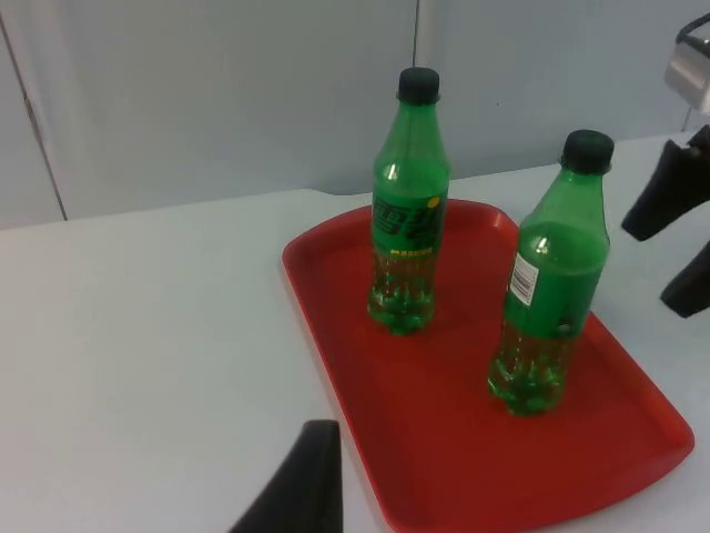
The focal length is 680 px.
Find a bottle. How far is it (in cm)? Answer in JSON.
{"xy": [563, 239], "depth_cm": 44.5}
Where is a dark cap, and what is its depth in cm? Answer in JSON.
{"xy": [588, 152], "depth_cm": 41.2}
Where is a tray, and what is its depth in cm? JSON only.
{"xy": [452, 463], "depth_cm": 52.0}
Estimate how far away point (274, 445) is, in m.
0.530
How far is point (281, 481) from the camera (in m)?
0.093
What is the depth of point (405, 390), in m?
0.573
